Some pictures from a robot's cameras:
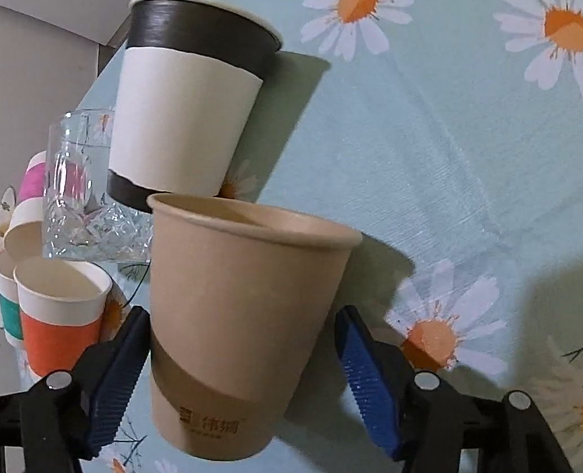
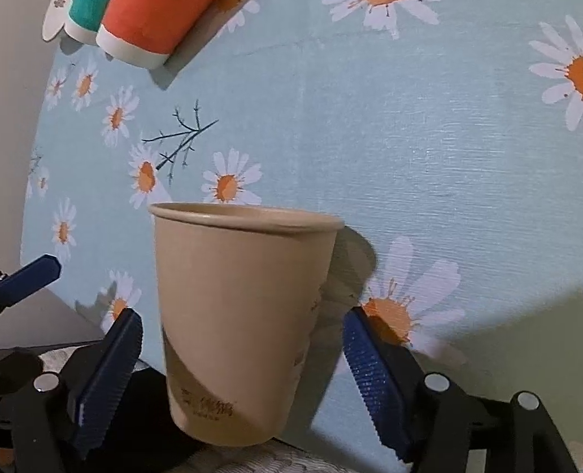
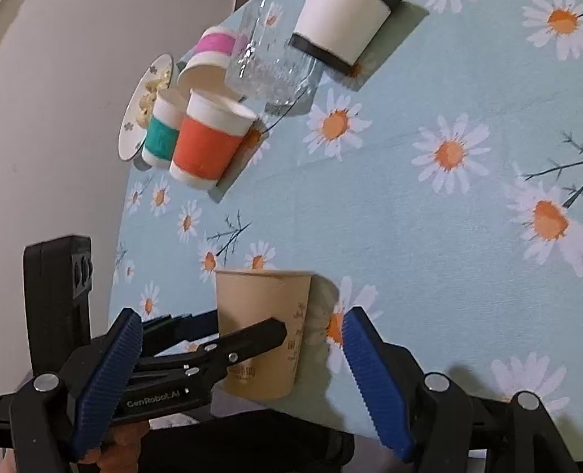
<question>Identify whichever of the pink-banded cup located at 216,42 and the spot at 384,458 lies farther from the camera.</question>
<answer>The farther one is the spot at 384,458.</answer>
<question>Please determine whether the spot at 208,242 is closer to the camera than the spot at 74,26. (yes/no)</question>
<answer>Yes</answer>
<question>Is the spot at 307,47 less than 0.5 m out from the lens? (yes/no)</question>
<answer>Yes</answer>
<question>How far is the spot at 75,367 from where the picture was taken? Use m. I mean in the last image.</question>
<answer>About 0.076 m from the camera.</answer>
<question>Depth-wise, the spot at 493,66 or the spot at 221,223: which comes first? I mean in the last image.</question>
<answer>The spot at 493,66 is the nearer one.</answer>
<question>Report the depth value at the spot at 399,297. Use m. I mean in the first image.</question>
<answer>The depth is 0.119 m.</answer>
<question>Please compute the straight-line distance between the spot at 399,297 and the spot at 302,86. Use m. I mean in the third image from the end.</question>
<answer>They're about 0.103 m apart.</answer>
